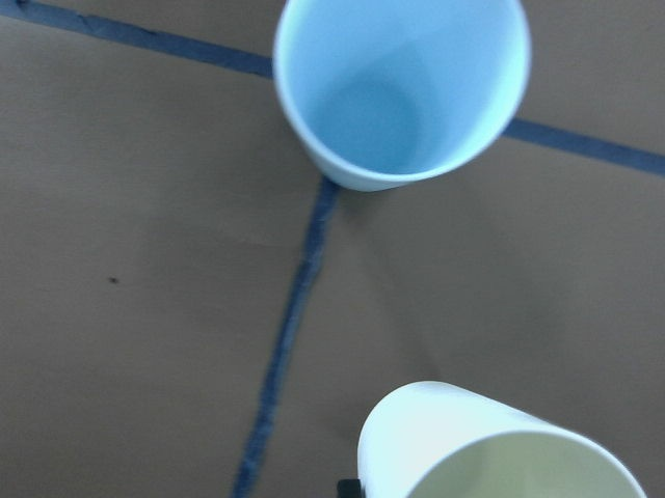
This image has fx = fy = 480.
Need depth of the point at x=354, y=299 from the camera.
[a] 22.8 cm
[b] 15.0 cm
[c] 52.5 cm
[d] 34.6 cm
a
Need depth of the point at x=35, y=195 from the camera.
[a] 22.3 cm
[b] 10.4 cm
a
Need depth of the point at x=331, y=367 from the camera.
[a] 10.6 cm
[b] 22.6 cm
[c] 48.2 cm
b
